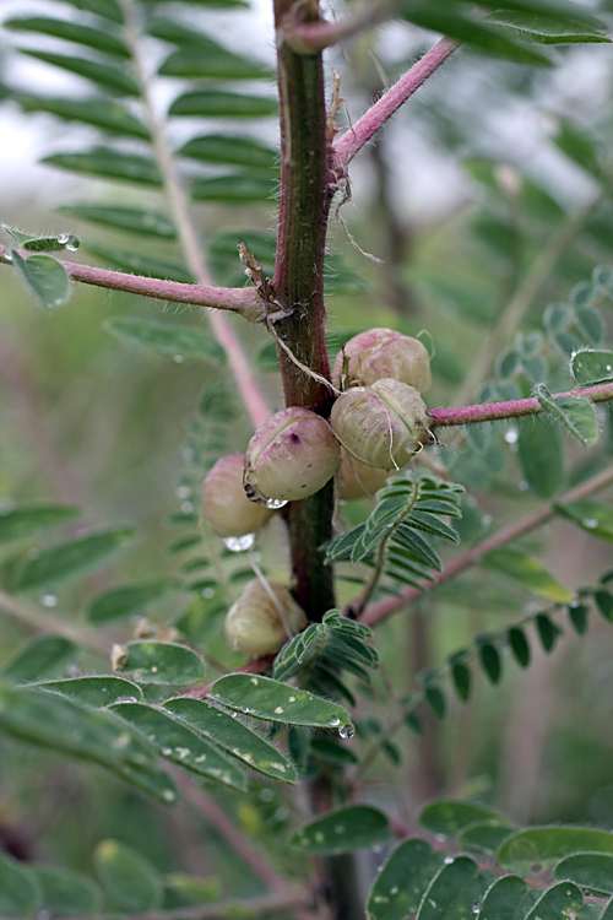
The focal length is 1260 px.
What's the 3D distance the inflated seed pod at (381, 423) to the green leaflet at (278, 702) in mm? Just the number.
51

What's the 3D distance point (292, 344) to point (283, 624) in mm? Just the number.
60

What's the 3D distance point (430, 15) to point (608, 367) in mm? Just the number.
82

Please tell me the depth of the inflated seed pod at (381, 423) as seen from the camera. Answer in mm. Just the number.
208

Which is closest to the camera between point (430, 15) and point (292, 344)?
point (430, 15)

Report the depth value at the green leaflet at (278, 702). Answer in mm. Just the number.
215

